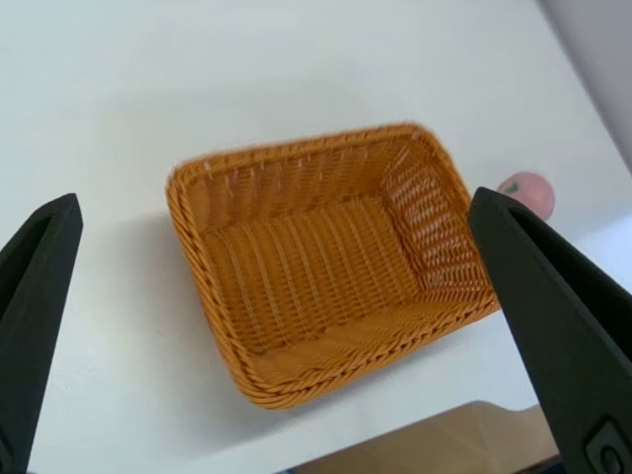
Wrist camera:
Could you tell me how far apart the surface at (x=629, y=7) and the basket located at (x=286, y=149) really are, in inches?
27.4in
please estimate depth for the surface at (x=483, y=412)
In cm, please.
57.3cm
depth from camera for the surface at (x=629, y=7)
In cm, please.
87.7cm
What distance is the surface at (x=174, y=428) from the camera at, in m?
0.424m
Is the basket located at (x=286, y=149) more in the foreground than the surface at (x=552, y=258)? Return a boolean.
false
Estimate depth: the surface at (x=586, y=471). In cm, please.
9.2cm
